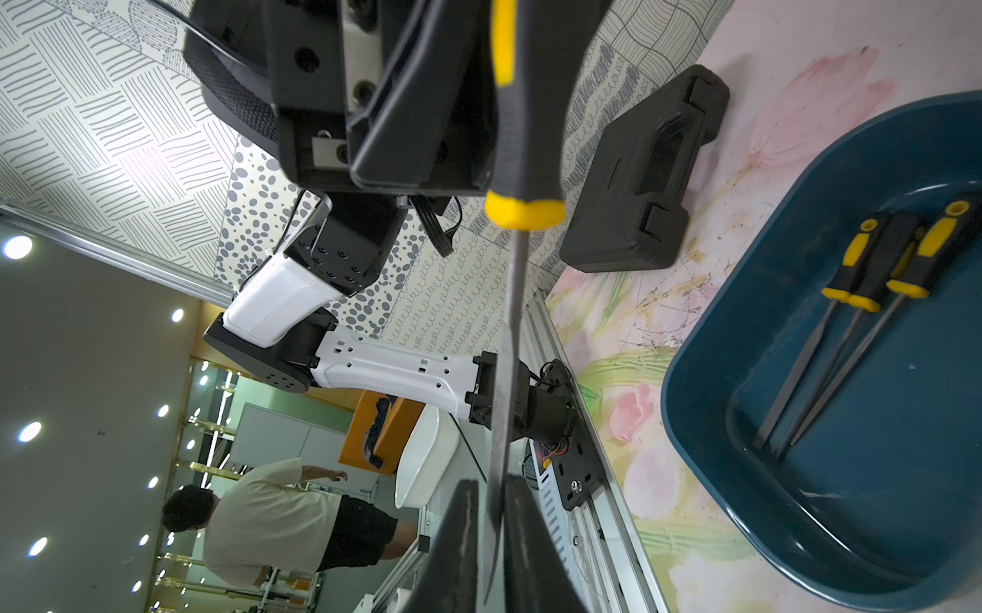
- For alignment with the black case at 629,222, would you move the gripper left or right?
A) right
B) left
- A
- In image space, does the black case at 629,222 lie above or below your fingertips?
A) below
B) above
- B
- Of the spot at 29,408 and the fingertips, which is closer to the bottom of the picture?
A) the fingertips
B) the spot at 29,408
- A
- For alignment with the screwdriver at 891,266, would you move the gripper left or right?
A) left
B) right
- B
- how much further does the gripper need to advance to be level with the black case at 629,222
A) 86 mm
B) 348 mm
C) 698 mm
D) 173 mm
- B
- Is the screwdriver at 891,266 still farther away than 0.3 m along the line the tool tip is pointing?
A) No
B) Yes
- A
